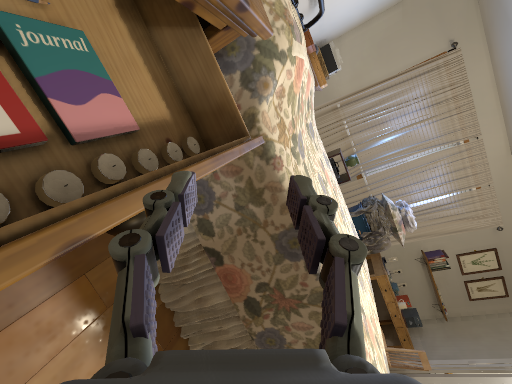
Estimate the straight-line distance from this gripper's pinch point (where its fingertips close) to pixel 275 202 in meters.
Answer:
0.59

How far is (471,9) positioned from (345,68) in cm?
125.8

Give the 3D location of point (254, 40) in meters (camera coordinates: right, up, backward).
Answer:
(-0.004, 0.420, -0.654)

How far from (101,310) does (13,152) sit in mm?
741

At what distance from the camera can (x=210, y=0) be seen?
332mm

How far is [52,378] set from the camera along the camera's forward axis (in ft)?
2.04

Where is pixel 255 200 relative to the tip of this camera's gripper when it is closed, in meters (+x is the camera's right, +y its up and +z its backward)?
(0.006, -0.021, -0.608)

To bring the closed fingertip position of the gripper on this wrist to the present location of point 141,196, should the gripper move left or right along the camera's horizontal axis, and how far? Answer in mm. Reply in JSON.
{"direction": "left", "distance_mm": 82}

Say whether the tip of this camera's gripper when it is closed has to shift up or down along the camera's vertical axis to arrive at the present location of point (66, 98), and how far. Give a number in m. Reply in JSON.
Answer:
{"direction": "up", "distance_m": 0.116}

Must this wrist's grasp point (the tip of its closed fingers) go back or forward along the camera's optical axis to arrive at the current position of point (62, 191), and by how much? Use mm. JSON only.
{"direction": "forward", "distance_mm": 102}

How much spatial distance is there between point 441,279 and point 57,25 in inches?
179.11

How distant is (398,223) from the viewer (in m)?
2.75

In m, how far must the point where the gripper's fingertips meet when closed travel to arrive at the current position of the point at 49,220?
0.12

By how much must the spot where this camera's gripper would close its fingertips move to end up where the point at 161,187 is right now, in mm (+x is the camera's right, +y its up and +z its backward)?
(-75, 10, -66)

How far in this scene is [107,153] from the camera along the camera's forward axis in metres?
0.30

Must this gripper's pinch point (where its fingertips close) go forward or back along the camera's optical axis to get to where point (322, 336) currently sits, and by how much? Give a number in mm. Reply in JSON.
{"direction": "back", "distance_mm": 61}

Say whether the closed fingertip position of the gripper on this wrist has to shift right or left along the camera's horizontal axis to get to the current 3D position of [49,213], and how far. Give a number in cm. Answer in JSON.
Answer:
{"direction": "left", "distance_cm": 12.2}

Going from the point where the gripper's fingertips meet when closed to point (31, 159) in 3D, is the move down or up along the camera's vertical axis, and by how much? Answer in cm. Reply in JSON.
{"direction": "up", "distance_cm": 3.9}

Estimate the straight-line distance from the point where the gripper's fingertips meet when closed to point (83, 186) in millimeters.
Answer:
220

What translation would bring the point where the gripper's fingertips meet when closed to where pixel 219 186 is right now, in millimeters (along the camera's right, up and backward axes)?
(-110, 24, -622)
